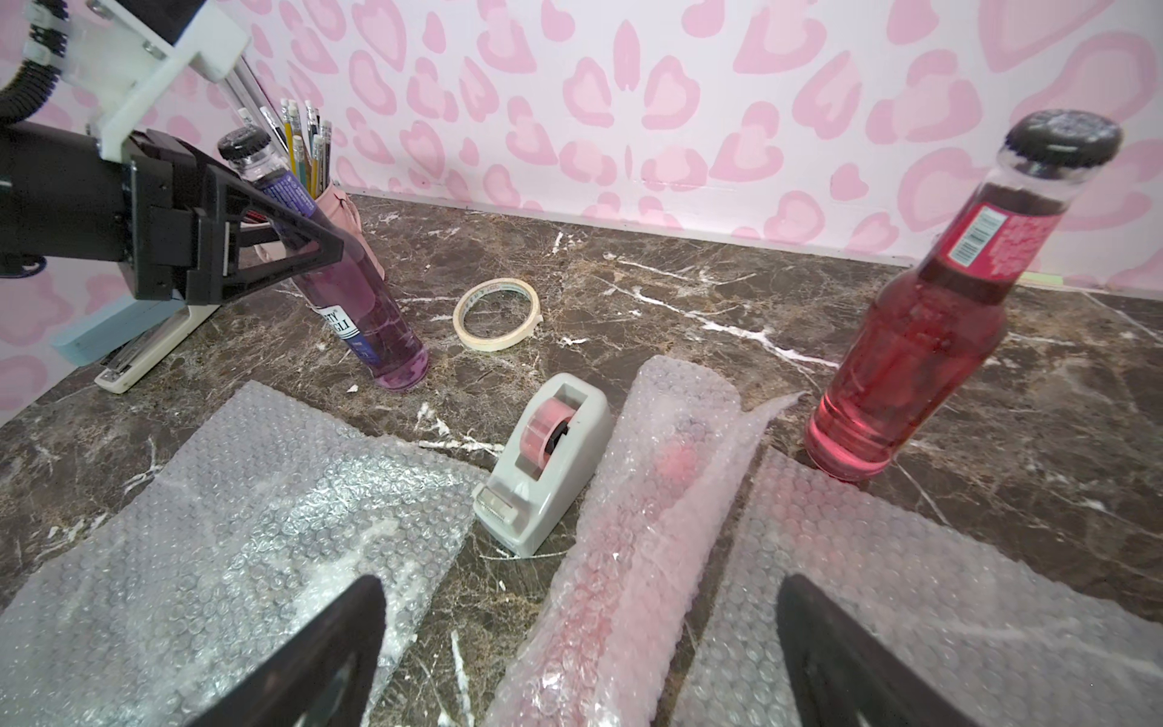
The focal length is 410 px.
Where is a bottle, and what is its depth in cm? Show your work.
Position in the image: (934, 324)
Edges: (923, 260), (1005, 326)
Apparent size = √((1005 - 923)² + (326 - 260)²) = 105 px
True size ≈ 4.6 cm
Distance from the camera = focal length · true size / apparent size = 410 · 4.6 / 105 = 18.0 cm
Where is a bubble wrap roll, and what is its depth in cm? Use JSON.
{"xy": [587, 672], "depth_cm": 18.8}
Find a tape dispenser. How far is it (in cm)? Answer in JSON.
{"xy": [555, 448], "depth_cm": 28.4}
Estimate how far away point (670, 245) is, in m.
0.465
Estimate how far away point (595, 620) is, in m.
0.201
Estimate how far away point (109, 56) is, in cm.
18.6
